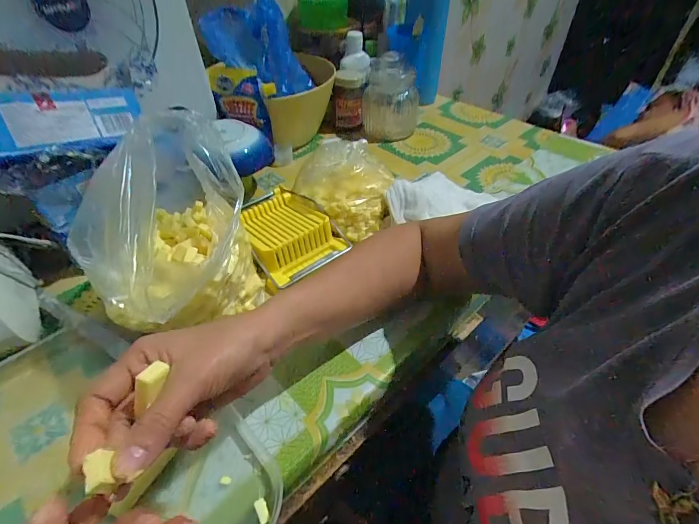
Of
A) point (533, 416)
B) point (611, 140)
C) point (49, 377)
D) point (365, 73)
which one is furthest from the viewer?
point (611, 140)

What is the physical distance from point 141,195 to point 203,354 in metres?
0.157

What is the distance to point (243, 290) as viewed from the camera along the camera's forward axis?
1.351 feet

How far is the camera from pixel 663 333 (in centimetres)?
18.0

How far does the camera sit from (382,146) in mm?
695

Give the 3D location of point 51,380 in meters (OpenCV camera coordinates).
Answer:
(-0.307, 0.122, 0.368)

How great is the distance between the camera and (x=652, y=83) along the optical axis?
2050 mm

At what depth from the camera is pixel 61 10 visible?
41.1 cm

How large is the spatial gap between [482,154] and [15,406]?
750mm

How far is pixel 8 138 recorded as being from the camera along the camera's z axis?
1.206 ft

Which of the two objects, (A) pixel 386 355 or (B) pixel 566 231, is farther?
(A) pixel 386 355

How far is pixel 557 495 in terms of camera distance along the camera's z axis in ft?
0.676

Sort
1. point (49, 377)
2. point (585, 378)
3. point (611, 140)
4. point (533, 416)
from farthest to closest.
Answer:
point (611, 140), point (49, 377), point (533, 416), point (585, 378)

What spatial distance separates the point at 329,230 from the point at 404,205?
0.110m

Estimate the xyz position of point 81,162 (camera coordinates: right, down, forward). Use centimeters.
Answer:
(-29.2, -10.9, 39.0)

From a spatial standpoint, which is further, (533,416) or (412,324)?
(412,324)

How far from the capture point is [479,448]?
0.875 ft

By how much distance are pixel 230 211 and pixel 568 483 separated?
336mm

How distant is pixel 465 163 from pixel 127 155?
53.7cm

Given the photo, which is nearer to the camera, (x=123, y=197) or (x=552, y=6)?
(x=123, y=197)

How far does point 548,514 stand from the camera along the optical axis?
20.5cm

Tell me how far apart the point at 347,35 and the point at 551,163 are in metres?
0.474

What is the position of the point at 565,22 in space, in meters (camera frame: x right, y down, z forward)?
(1.177, -1.310, 1.950)
